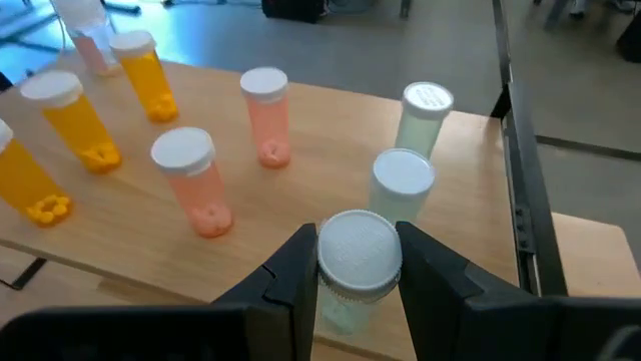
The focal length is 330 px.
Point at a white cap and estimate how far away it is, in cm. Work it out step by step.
Position in the image: (359, 242)
Edges: (360, 210), (360, 300)
Size in the image = 300 − 210 = 90 px
Real size ≈ 2.6 cm
Distance from the camera = focal length × real size / size in the image = 330 × 2.6 / 90 = 9.5 cm
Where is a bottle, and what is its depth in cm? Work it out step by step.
Position in the image: (52, 89)
Edges: (59, 134), (92, 106)
Size in the image = √((92 − 59)² + (134 − 106)²) = 43 px
Real size ≈ 2.4 cm
Distance from the camera = focal length × real size / size in the image = 330 × 2.4 / 43 = 18.4 cm
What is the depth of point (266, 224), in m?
0.19
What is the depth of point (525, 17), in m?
2.71
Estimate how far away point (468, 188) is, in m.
0.21
